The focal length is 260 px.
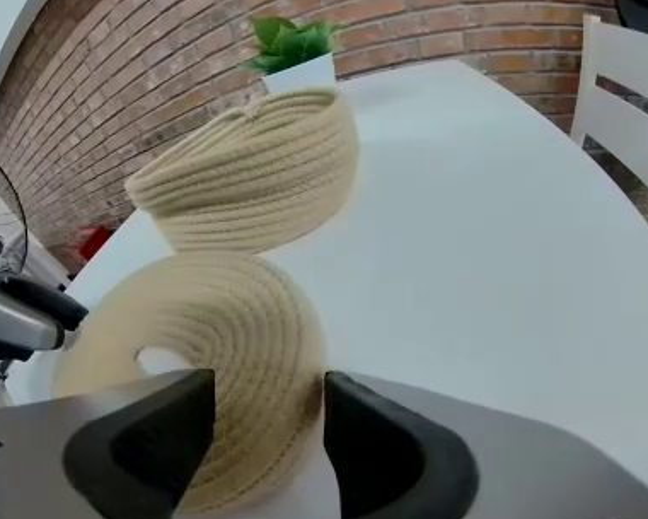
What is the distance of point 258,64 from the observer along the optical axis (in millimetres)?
315

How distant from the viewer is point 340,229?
19.9cm

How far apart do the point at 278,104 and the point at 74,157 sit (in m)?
1.340

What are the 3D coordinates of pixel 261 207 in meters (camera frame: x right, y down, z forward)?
(-0.044, -0.038, 0.181)

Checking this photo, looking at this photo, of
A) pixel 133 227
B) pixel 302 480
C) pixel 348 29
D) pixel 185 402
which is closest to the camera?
pixel 185 402

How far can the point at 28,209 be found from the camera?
1182mm

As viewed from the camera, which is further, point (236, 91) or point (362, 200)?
point (236, 91)

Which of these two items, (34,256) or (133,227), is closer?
(133,227)

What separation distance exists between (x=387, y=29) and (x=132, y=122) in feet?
2.923

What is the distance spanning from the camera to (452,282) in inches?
5.64

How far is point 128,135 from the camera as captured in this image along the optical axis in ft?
2.454

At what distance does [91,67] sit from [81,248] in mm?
939

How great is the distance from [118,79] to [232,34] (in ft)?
1.524

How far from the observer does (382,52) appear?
0.539 m

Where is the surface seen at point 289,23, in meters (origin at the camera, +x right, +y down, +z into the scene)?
(-0.032, -0.325, 0.277)

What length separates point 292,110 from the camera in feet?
0.726

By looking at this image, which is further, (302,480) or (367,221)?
(367,221)

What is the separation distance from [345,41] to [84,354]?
0.761 meters

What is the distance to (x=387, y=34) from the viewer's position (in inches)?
19.98

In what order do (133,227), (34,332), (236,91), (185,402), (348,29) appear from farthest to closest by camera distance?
(236,91)
(348,29)
(133,227)
(34,332)
(185,402)

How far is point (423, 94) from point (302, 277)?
14.88 inches

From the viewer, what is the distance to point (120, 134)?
742 millimetres

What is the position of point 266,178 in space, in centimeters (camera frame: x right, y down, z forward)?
(-3.7, -5.4, 16.4)
